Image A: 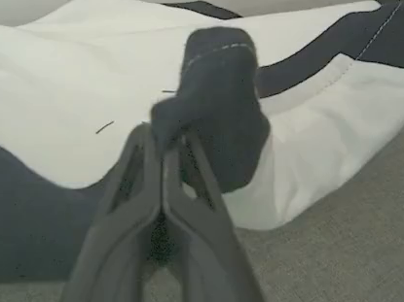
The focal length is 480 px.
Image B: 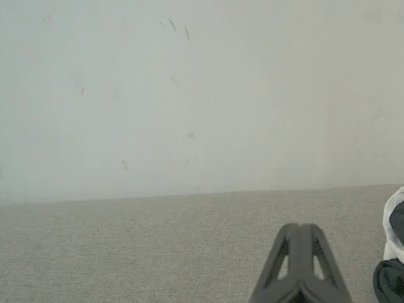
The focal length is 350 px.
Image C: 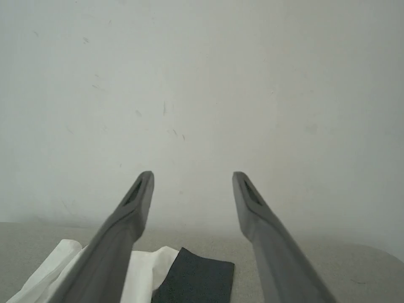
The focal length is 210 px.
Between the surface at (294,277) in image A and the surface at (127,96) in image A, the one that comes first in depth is the surface at (294,277) in image A.
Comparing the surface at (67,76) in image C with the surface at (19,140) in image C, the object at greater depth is the surface at (19,140) in image C.
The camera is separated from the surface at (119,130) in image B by 62.8 centimeters.
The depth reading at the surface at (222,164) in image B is 61.1 centimeters.
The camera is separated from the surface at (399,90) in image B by 49.1 centimeters.
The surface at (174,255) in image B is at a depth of 34.7 centimeters.
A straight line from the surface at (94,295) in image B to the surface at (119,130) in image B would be 35.0 centimeters long.
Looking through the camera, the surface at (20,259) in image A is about 20.8 centimeters away.
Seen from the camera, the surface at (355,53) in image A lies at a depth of 22.2 centimeters.
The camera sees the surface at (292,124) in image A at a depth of 21.0 centimeters.
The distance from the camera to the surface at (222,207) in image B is 42.8 centimeters.
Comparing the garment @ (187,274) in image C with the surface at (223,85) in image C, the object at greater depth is the surface at (223,85) in image C.
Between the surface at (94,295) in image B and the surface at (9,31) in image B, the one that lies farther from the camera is the surface at (9,31) in image B.
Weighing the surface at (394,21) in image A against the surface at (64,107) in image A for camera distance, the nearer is the surface at (394,21) in image A.
